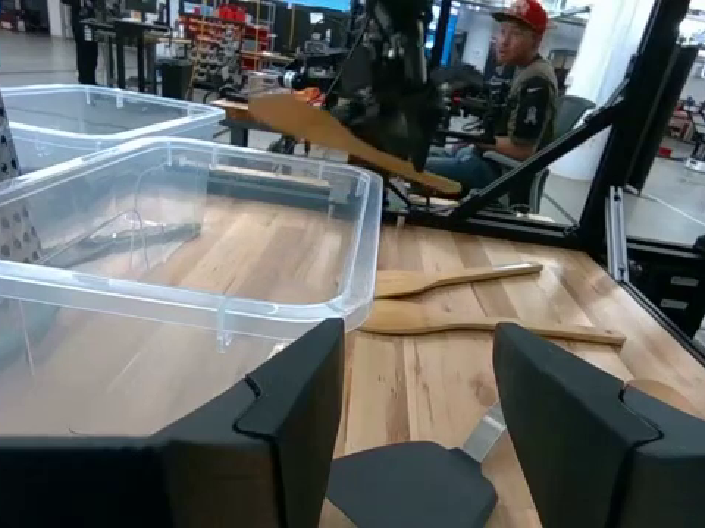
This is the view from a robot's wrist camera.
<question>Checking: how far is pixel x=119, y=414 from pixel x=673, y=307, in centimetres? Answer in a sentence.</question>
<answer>The distance of pixel x=119, y=414 from pixel x=673, y=307 is about 99.4cm.</answer>
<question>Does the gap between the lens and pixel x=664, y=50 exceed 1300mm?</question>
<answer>no</answer>
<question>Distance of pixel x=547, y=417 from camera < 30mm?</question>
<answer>no</answer>
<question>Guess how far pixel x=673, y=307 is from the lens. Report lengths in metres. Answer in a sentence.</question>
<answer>The distance from the camera to pixel x=673, y=307 is 0.895m.</answer>
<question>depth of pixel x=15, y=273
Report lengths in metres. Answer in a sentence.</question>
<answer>Along the camera's viewing axis, pixel x=15, y=273 is 0.193m out.</answer>
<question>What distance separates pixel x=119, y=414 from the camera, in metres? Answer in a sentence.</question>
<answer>The camera is separated from pixel x=119, y=414 by 0.239m.</answer>
